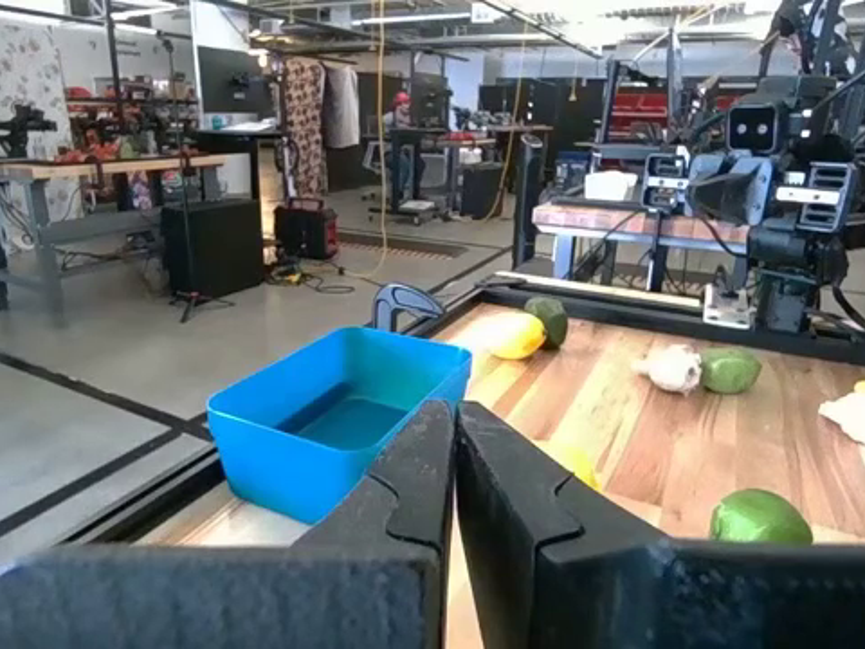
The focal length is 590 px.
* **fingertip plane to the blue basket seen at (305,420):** 328 mm
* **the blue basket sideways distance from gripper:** Left 92 mm
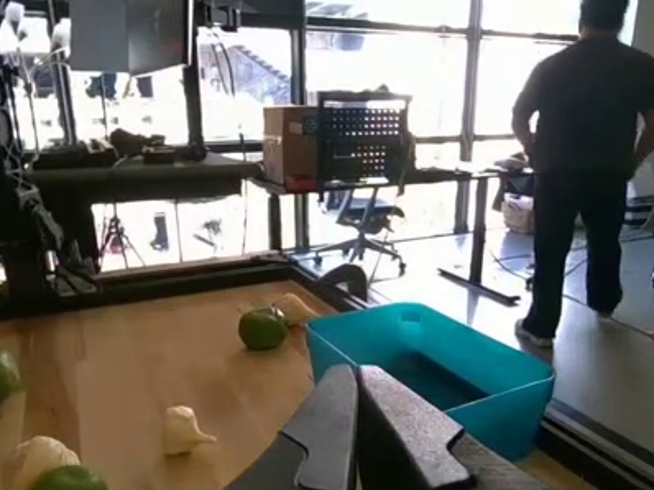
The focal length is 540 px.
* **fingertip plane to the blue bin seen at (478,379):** 304 mm
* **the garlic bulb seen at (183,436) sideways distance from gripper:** Left 107 mm
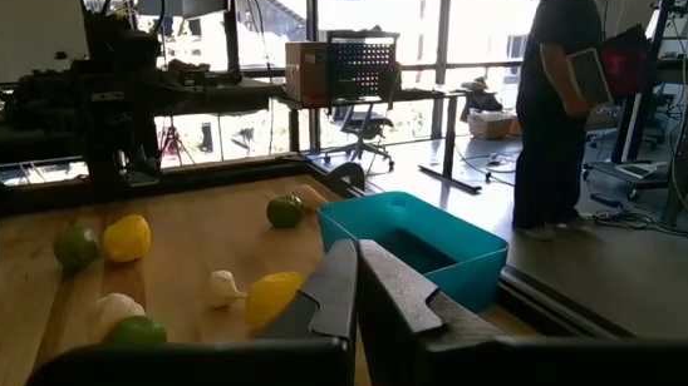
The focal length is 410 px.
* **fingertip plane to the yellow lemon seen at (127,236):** 333 mm
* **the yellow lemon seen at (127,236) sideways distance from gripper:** Left 242 mm
